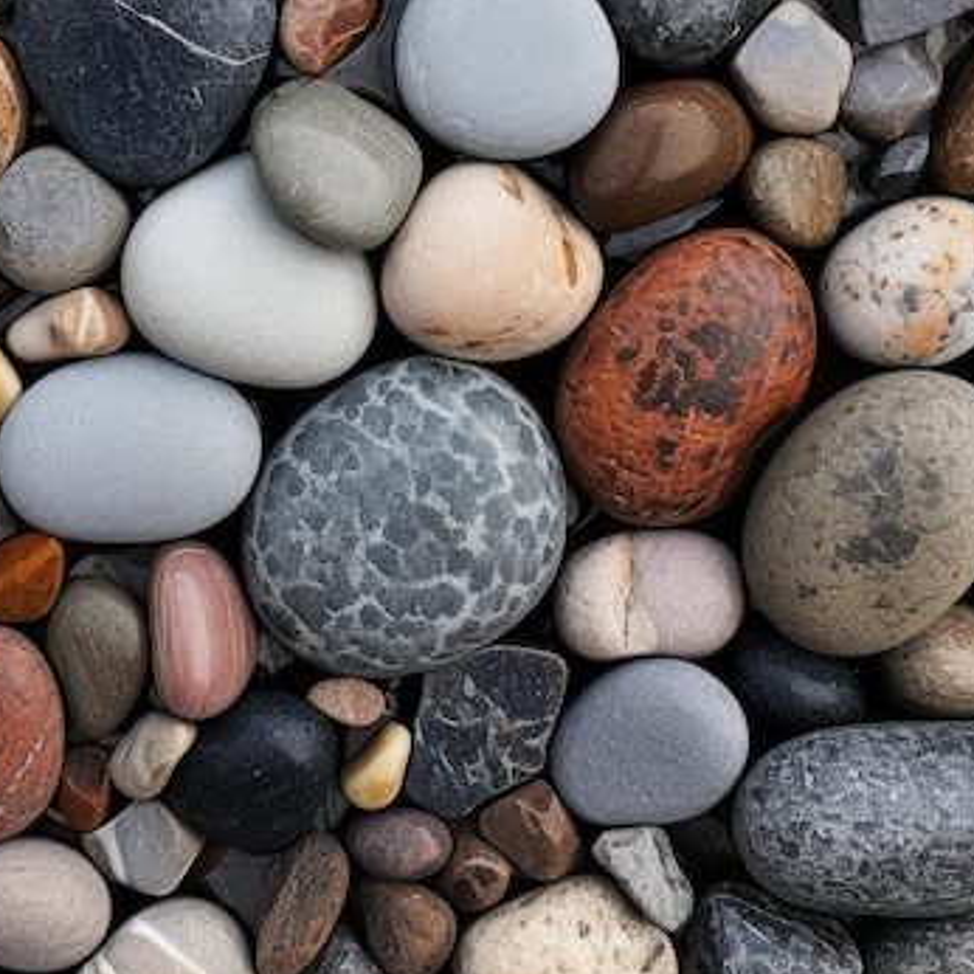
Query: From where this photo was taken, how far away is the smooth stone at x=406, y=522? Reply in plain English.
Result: The distance between the lens and the smooth stone at x=406, y=522 is 0.425 m.
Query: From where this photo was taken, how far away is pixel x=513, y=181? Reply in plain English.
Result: The distance between the lens and pixel x=513, y=181 is 0.428 m.
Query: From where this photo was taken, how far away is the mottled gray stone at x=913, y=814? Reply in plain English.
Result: The distance between the lens and the mottled gray stone at x=913, y=814 is 0.425 m.
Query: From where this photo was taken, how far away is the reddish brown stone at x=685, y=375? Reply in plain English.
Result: The distance between the lens and the reddish brown stone at x=685, y=375 is 0.423 m.
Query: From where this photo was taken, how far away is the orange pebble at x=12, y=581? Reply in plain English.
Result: The distance between the lens and the orange pebble at x=12, y=581 is 0.427 m.
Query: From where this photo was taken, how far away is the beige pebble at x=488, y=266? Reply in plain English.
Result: The distance between the lens and the beige pebble at x=488, y=266 is 0.419 m.
